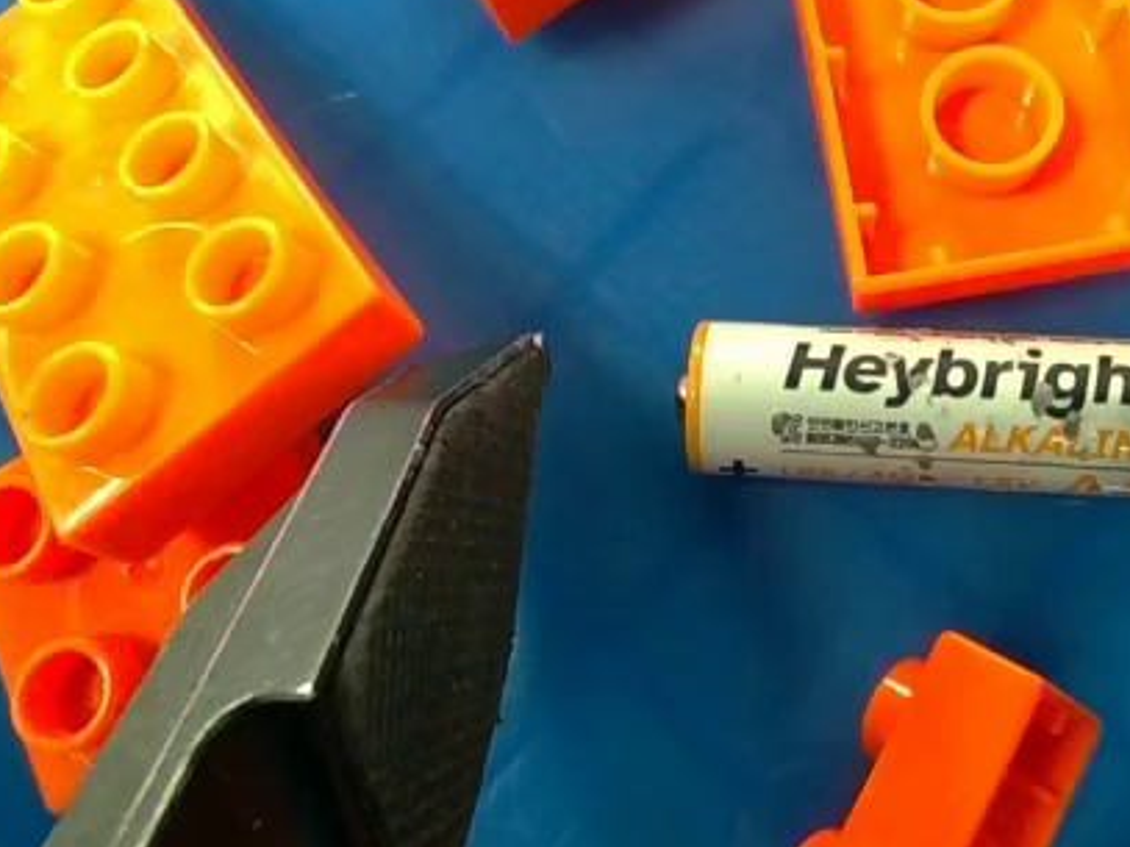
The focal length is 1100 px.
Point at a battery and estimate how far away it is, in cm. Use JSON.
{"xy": [784, 401], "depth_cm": 9.6}
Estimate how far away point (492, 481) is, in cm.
8.0
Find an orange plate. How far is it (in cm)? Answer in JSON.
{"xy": [1006, 151], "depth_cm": 10.6}
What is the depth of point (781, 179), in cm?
11.3
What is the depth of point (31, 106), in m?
0.106
